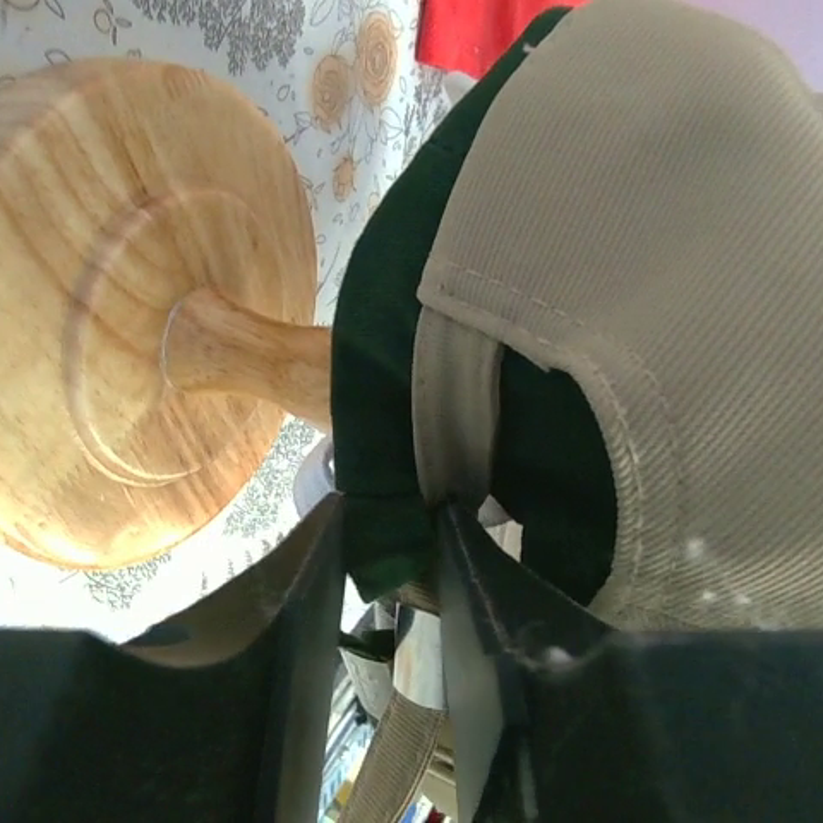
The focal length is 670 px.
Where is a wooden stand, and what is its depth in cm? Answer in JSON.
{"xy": [98, 342], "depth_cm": 17.3}
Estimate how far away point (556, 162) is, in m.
0.113
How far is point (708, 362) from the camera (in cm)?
10.4
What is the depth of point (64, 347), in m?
0.166
